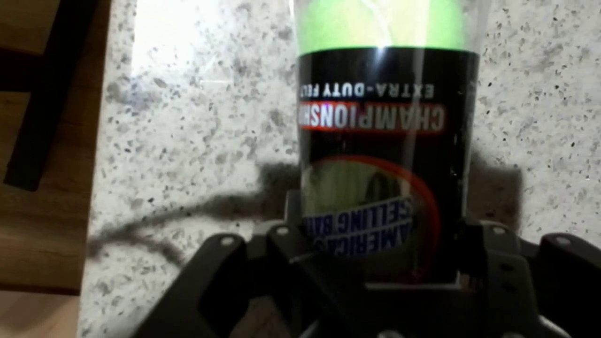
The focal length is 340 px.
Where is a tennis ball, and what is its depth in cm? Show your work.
Location: (341, 24)
Opposite edges: (297, 27), (462, 22)
Apparent size = √((462 - 297)² + (27 - 22)²) = 165 px
Actual size ≈ 5.7 cm
Depth = focal length × actual size / apparent size = 340 × 5.7 / 165 = 11.7 cm
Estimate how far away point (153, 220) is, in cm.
17.7
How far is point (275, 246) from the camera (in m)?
0.11
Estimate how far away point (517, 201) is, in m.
0.21
